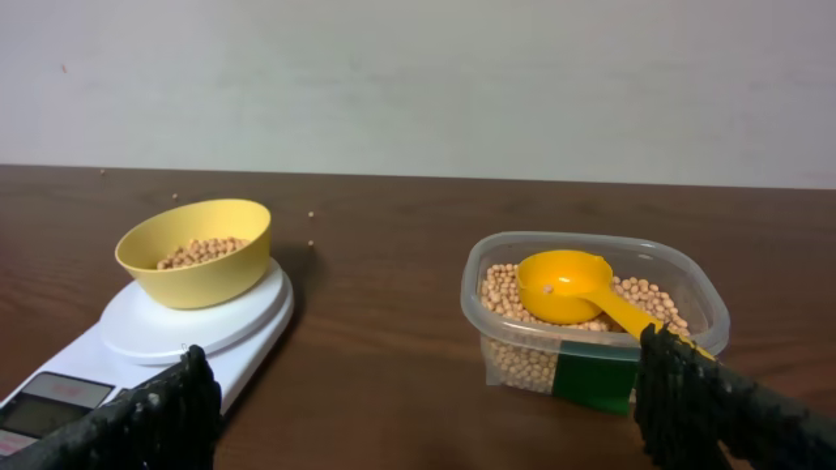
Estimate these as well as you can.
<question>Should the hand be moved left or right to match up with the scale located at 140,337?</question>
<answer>Left</answer>
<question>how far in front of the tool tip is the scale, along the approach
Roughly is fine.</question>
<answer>17 cm</answer>
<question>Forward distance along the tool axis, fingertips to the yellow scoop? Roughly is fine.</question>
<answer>20 cm</answer>
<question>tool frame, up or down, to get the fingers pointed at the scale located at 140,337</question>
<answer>Down</answer>
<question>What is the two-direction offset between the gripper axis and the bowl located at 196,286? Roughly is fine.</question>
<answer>Left: 16 cm, then down: 9 cm</answer>
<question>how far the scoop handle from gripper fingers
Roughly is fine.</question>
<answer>20 cm</answer>
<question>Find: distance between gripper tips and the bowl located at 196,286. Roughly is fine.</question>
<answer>26 cm</answer>
